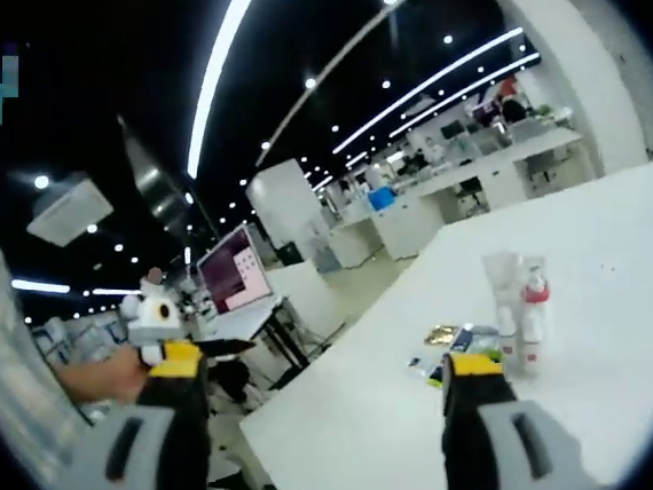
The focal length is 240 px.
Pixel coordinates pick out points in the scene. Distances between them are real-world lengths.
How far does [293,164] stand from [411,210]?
315.4 cm

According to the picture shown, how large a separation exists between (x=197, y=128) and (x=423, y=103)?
504.9 cm

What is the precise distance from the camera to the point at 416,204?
2.57 meters

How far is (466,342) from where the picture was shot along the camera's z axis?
37.2 centimetres

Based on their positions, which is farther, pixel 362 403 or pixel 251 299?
pixel 251 299

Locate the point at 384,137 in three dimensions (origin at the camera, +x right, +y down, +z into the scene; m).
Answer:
(1.363, -2.537, 5.167)

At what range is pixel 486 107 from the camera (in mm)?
3218

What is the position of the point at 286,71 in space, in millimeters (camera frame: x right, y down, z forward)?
(-498, -2215, 2444)

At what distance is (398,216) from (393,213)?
7.2cm

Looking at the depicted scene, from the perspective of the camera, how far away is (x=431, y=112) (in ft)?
15.71

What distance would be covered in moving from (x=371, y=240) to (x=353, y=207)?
2.361 feet

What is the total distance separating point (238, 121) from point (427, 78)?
3.74 m

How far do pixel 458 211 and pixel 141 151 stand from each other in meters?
3.44

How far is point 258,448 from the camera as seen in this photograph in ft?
1.14

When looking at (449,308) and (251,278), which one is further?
(251,278)

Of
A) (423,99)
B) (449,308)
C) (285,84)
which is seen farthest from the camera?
(423,99)

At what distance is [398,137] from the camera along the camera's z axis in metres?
5.21

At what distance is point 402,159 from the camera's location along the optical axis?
16.360ft

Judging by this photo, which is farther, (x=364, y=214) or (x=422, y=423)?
(x=364, y=214)

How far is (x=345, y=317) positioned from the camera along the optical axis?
2453 mm

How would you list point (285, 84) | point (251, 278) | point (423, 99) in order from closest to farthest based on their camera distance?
point (251, 278), point (285, 84), point (423, 99)

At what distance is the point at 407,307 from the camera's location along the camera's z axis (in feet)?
2.07

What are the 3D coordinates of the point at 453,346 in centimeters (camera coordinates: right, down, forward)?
(24.5, 19.4, 38.8)
